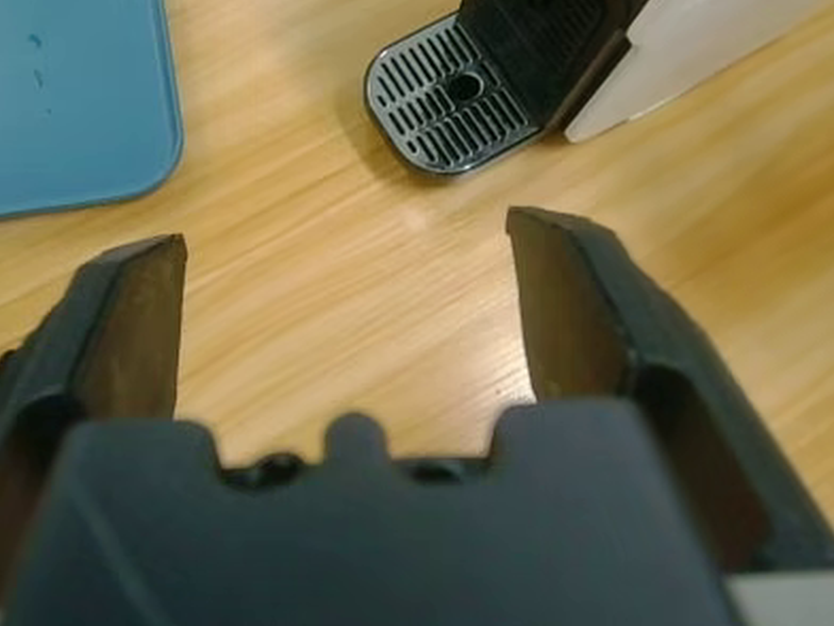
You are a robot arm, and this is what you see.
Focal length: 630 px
Query: Which of the grate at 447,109 or the blue tray at 13,88 would be the wrong answer to 'which is smaller in real life?'
Result: the blue tray
Query: A case fits the blue tray at 13,88 snugly. Would there be room to spare if the grate were put in it instead?
Result: yes
Query: To push the blue tray at 13,88 off the farther of the photo's left and right edges, which side of it do I poke, left or right?
Result: left
